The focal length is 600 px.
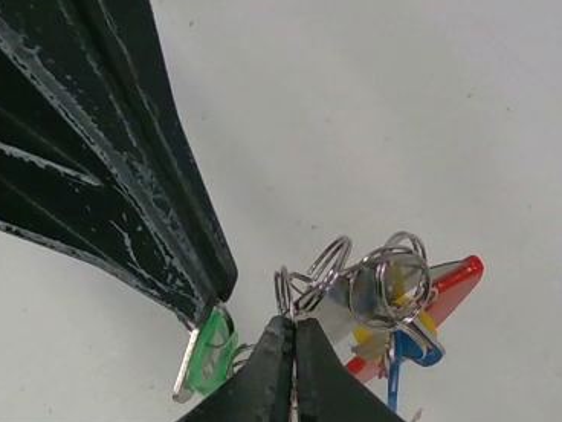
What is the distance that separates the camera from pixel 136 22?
0.392 ft

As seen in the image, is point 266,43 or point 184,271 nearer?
point 184,271

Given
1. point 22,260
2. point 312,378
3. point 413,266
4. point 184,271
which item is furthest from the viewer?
point 22,260

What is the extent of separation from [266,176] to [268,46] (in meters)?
0.110

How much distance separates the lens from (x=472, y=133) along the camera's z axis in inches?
15.30

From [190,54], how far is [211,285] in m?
0.339

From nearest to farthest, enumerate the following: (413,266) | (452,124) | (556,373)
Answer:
1. (413,266)
2. (556,373)
3. (452,124)

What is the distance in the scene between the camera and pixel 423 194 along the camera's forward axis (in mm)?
368

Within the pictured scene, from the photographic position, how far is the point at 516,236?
1.149 ft

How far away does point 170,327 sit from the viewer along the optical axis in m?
0.336

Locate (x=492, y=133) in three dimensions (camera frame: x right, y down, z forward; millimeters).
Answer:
(138, -50, 388)

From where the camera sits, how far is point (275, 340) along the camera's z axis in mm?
124

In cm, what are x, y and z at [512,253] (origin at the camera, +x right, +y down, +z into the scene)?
(13.7, 2.5, 34.5)

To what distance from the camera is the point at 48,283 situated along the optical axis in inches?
13.98

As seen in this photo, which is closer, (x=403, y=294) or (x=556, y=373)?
(x=403, y=294)

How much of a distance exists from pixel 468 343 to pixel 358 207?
4.11 inches

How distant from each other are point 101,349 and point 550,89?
33.3 cm

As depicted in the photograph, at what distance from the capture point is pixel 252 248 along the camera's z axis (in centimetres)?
35.8

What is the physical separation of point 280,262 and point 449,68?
186 mm

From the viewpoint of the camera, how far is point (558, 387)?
304mm

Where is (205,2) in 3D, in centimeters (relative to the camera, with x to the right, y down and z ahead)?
(-5.6, -15.6, 46.2)

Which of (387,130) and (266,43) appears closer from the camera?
(387,130)

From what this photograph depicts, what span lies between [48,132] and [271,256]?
0.785 feet
